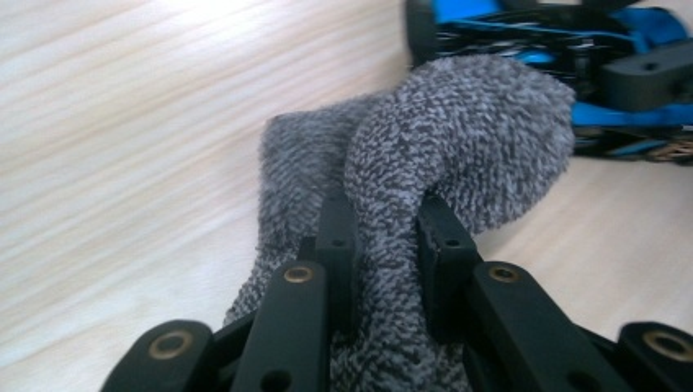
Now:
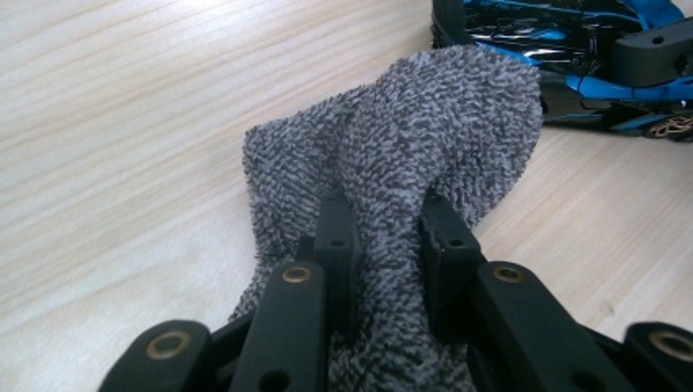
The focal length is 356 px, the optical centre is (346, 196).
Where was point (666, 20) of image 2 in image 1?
[668, 37]
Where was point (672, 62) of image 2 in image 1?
[668, 89]
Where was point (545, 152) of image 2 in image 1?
hidden
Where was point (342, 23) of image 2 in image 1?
[314, 47]
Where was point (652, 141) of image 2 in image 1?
[655, 165]
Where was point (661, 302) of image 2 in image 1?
hidden
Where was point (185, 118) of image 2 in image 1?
[141, 158]
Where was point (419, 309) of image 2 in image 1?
on the gripper
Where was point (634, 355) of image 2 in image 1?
on the gripper
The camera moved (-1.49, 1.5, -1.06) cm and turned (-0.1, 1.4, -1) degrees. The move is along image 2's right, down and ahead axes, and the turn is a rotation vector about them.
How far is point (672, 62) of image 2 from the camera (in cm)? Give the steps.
Same point in image 1: (668, 89)
Lens distortion: small
Corrected for the turn = (668, 89) rotated by (0.1, -1.4, 1) degrees = (654, 96)
Parallax in y = 96 - 62 = 34 px
Pixels from centre = 96 - 196 = -100 px
Depth = (focal length × move down - pixels from centre × move ahead) / parallax = (356 × 1.5 - (-100) × (-1.06)) / 34 = (534 - 106) / 34 = 428 / 34 = 12.6 cm
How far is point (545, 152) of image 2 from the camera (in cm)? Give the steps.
Same point in image 1: hidden, so can't triangulate
Depth ≈ 15.8 cm
